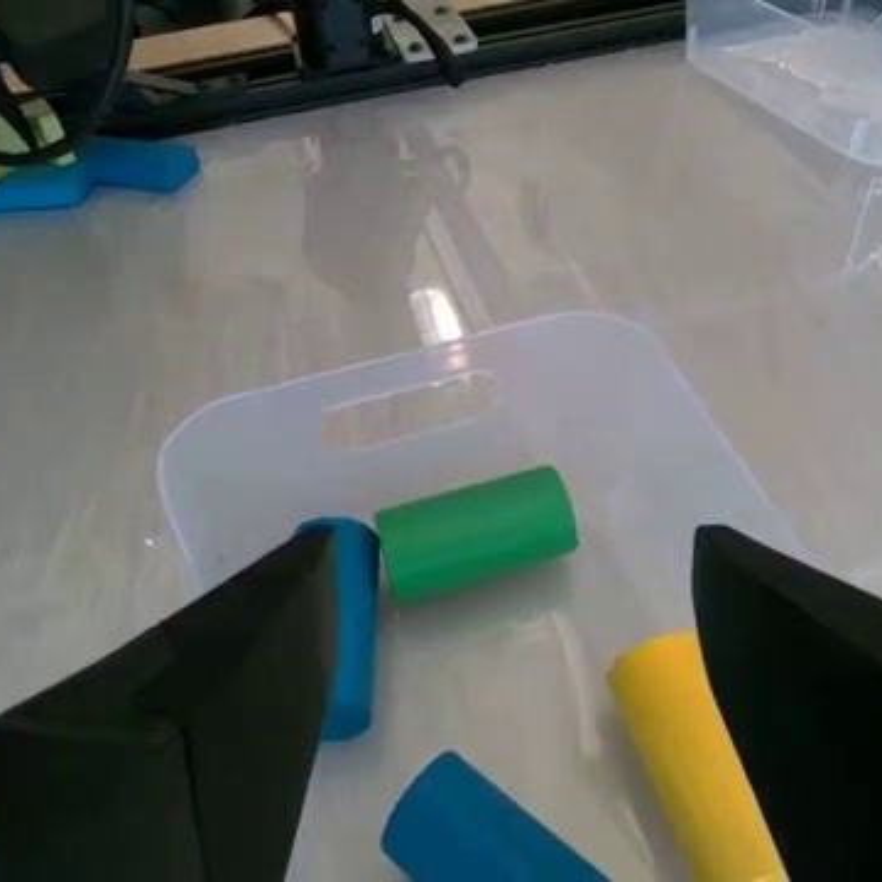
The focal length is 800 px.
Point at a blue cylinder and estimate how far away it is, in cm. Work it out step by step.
Location: (349, 714)
Opposite edges: (337, 519), (360, 730)
Size in pixels = sqrt((360 - 337)^2 + (730 - 519)^2) = 212 px
Actual size: about 6.2 cm
Distance = focal length * actual size / size in pixels = 800 * 6.2 / 212 = 23.4 cm
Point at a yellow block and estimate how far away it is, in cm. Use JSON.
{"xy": [660, 682], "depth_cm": 20.7}
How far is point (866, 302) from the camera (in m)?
0.34
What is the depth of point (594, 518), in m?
0.28
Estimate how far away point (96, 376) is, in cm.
35.6
